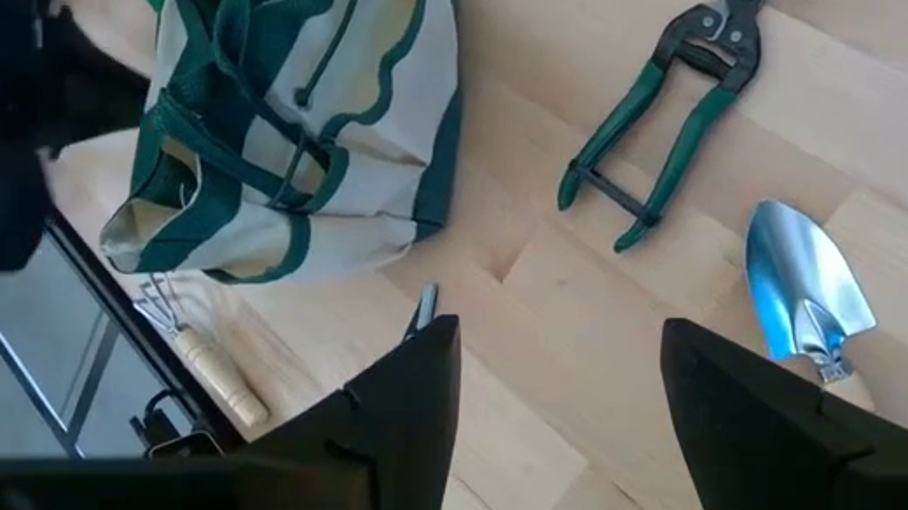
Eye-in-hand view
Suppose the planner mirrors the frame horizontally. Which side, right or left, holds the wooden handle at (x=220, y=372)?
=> right
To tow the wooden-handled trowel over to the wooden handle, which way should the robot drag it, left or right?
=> left
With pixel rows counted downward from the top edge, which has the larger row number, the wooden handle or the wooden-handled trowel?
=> the wooden handle
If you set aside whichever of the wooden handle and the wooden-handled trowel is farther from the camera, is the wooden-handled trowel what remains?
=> yes
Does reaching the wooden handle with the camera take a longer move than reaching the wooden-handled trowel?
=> yes
